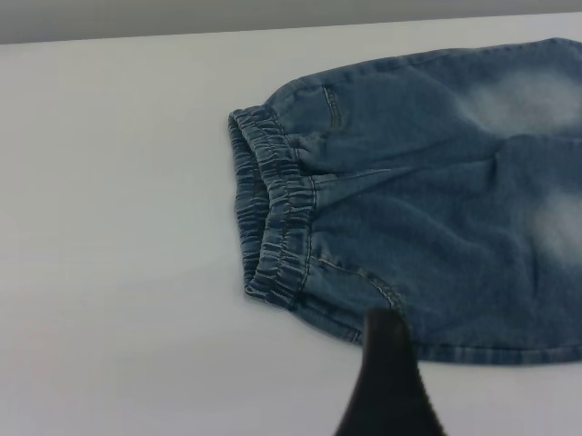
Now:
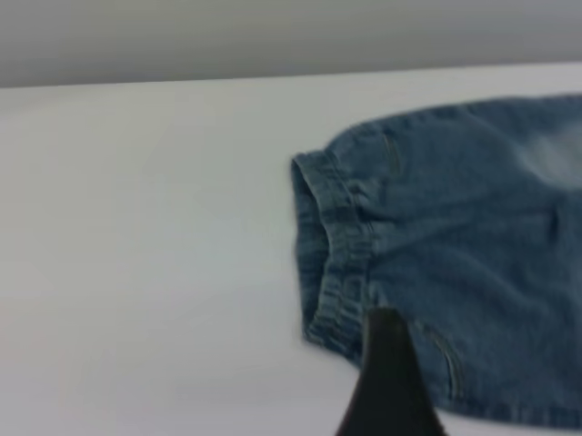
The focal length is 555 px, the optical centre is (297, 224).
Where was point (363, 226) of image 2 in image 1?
[304, 180]
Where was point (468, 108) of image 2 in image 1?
[409, 61]
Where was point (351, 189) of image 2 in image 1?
[291, 144]
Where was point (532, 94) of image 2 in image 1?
[471, 47]
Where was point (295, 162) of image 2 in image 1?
[233, 119]
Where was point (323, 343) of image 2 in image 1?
[266, 297]
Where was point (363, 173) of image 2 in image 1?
[303, 128]
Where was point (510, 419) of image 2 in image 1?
[453, 357]
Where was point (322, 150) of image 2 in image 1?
[261, 106]
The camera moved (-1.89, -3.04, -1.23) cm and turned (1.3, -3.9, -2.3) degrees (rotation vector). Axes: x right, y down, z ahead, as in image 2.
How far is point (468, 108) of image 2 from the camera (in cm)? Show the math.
In image 1: (409, 61)
Lens distortion: small
With the camera's turn undone = (409, 61) rotated by (-1.3, 3.9, 2.3) degrees = (454, 77)
Disparity in y = 77 − 108 = -31 px
Pixels from centre = 77 − 224 = -147 px
Depth = (focal length × move down − pixels from centre × move ahead) / disparity = (555 × (-3.04) − (-147) × (-1.23)) / (-31) = (-1687.2 − 180.81) / (-31) = -1868.01 / (-31) = 60.3 cm
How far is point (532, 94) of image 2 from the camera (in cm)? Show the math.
In image 1: (471, 47)
Lens distortion: small
With the camera's turn undone = (471, 47) rotated by (-1.3, 3.9, 2.3) degrees = (519, 65)
Disparity in y = 65 − 94 = -29 px
Pixels from centre = 65 − 224 = -159 px
Depth = (focal length × move down − pixels from centre × move ahead) / disparity = (555 × (-3.04) − (-159) × (-1.23)) / (-29) = (-1687.2 − 195.57) / (-29) = -1882.77 / (-29) = 64.9 cm
